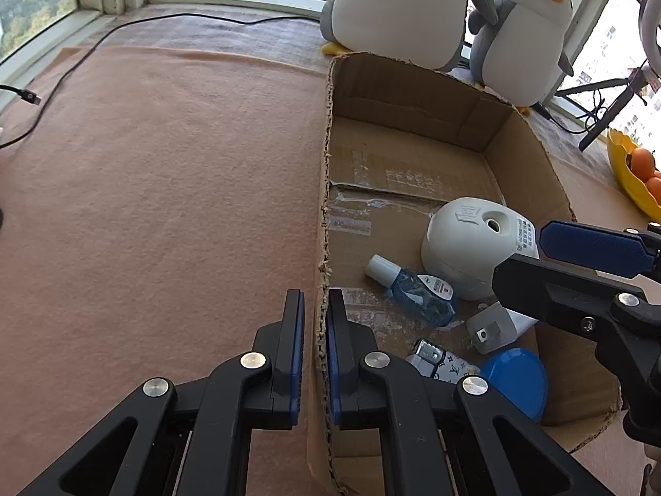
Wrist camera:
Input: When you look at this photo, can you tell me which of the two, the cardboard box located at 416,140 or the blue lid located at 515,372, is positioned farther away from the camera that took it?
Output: cardboard box
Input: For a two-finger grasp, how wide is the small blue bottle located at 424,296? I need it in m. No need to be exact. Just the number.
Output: 0.02
